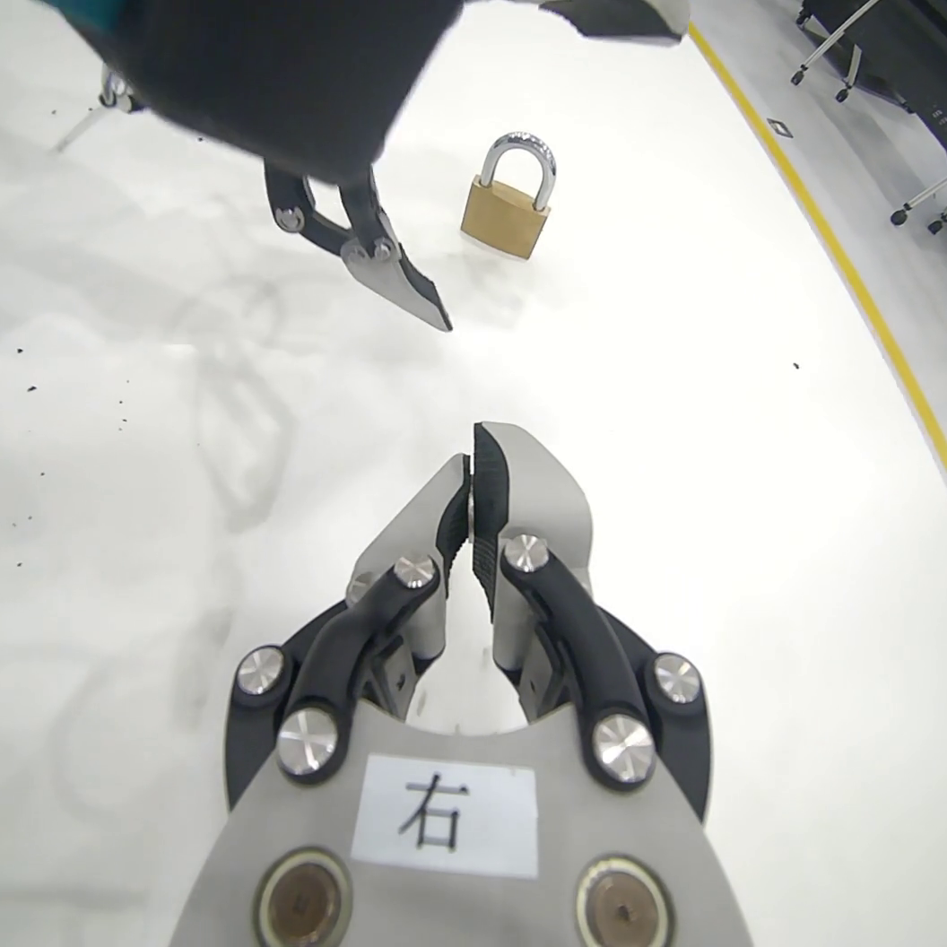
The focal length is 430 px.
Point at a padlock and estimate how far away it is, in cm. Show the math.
Location: (508, 210)
Edge pixels: (489, 247), (536, 137)
Apparent size = √((536 - 489)² + (247 - 137)²) = 120 px
Physical size ≈ 6.0 cm
Depth = focal length × physical size / apparent size = 430 × 6.0 / 120 = 21.5 cm
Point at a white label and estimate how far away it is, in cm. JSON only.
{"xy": [447, 814], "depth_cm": 4.9}
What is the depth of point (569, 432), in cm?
21.4
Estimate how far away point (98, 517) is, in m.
0.162
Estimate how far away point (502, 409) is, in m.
0.211
